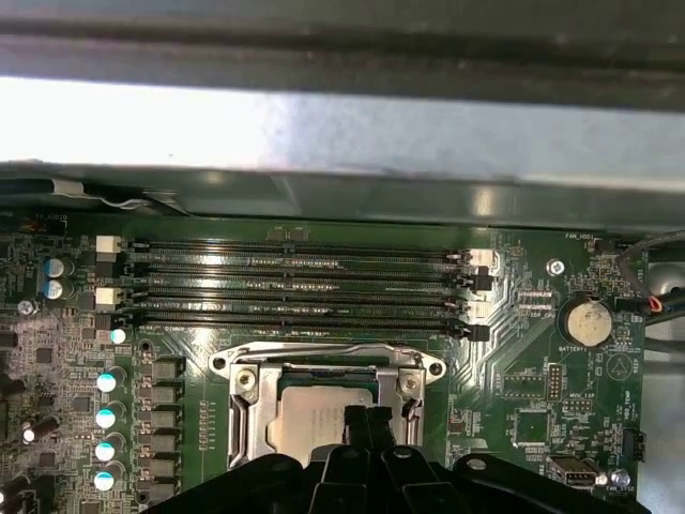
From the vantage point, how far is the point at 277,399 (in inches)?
7.01

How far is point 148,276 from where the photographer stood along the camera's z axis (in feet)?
0.582

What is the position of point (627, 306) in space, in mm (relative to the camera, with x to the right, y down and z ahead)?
(127, 20, 186)

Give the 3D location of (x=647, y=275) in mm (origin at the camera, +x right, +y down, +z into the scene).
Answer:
(139, 6, 191)

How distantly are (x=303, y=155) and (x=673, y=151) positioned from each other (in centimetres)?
3.2

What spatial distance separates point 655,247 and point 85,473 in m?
0.281

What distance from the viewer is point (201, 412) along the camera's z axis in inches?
7.19

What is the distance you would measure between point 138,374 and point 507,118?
0.187 meters

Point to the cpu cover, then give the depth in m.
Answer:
(321, 361), 0.182 m

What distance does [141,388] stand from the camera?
181 mm

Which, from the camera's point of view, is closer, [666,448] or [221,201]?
[221,201]

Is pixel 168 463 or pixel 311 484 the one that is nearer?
pixel 311 484

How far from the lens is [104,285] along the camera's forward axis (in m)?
0.165

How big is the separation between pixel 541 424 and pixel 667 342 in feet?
0.265

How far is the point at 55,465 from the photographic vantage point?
18.1 centimetres

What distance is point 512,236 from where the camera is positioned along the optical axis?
18.7cm

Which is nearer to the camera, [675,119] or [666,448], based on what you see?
[675,119]

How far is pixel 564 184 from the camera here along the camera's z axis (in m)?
0.037
